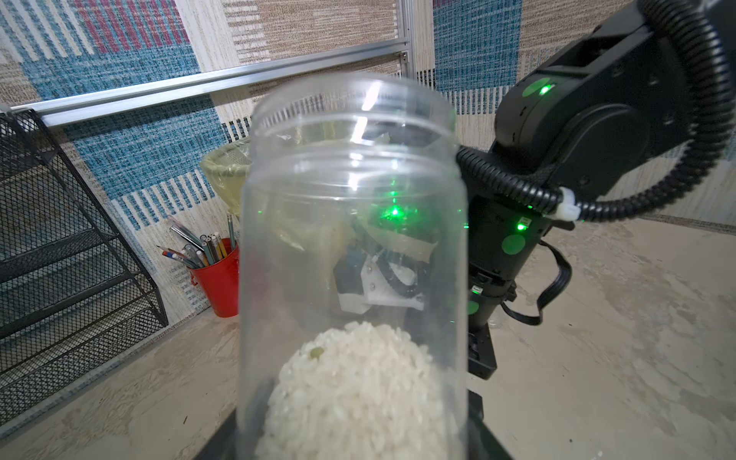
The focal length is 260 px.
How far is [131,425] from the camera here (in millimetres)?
355

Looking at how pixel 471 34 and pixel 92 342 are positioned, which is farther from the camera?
pixel 471 34

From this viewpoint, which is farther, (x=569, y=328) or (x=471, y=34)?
(x=471, y=34)

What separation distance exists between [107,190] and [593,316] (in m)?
0.765

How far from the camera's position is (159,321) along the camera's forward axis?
0.499 m

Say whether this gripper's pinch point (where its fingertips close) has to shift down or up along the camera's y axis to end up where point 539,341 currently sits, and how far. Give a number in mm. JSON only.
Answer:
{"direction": "down", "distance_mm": 98}

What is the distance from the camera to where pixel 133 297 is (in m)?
0.479

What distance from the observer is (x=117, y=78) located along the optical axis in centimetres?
39.9

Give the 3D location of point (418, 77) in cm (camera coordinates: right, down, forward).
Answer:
(18.6, -40.4, 76.4)

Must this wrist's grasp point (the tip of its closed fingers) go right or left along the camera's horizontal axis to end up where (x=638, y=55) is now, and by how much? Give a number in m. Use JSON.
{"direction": "right", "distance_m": 0.128}

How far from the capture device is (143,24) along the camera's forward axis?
400mm

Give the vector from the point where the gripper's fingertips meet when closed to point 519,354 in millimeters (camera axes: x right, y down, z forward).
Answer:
(214, 110, 240)

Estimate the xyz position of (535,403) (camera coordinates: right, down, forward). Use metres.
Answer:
(0.203, 0.190, 0.290)

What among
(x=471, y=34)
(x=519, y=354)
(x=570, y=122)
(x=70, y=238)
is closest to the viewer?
(x=570, y=122)

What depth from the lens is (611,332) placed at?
336 mm

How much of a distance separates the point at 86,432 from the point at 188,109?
0.486m

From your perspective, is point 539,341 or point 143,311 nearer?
point 539,341

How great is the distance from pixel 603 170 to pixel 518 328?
0.303 metres

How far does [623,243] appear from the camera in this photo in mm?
449

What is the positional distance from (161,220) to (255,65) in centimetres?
33.0

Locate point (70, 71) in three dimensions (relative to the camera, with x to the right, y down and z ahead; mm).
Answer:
(-406, -202, 366)

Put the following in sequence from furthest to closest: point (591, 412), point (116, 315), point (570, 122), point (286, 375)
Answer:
point (116, 315), point (591, 412), point (570, 122), point (286, 375)

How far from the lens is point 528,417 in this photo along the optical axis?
281mm

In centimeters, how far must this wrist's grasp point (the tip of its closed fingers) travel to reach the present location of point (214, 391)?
38.5

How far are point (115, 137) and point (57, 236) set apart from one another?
16.9cm

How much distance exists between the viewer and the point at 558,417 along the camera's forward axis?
27.6 centimetres

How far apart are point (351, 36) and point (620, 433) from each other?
0.783 m
